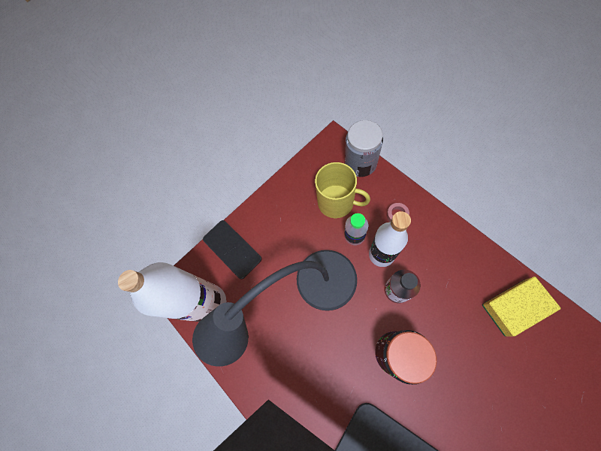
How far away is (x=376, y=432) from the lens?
0.62 metres

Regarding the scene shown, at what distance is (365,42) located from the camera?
1.78 meters

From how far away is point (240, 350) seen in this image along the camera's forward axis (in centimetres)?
48.0

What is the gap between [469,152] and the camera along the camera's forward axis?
149.8 centimetres

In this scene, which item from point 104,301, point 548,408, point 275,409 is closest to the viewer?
point 275,409

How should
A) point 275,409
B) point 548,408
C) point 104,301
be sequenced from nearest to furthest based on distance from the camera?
point 275,409 → point 548,408 → point 104,301

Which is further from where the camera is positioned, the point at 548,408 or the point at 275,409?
the point at 548,408

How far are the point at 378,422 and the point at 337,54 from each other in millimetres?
1750

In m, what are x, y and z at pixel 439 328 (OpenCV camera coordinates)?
(0.297, 0.219, 0.684)

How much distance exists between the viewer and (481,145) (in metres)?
1.50

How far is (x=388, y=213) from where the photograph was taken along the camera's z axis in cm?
76.0

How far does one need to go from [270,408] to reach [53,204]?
66.37 inches

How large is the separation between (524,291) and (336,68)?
1.49m

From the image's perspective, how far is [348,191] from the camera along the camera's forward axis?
2.643 ft

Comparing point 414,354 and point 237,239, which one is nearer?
point 414,354

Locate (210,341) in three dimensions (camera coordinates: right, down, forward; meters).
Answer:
(-0.124, 0.160, 0.442)

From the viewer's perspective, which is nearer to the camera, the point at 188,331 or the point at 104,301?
the point at 188,331

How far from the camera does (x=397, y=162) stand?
4.974 ft

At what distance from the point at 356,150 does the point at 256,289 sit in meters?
0.43

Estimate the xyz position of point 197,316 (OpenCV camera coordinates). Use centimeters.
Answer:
(-20.4, 18.1, 63.5)

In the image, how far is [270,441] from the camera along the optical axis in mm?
398

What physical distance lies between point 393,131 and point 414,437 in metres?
1.31

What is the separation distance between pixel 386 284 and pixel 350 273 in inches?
3.20
